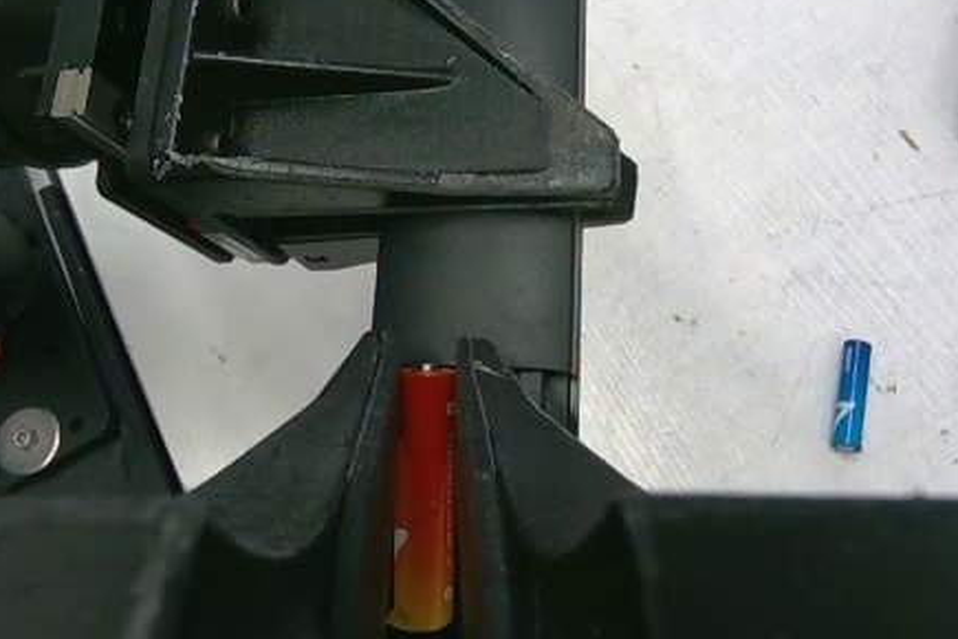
Which of these is nearer to the robot's fingertips: the black remote control at <496, 1> or the red-orange battery at <421, 496>?
(A) the red-orange battery
(B) the black remote control
Answer: (A) the red-orange battery
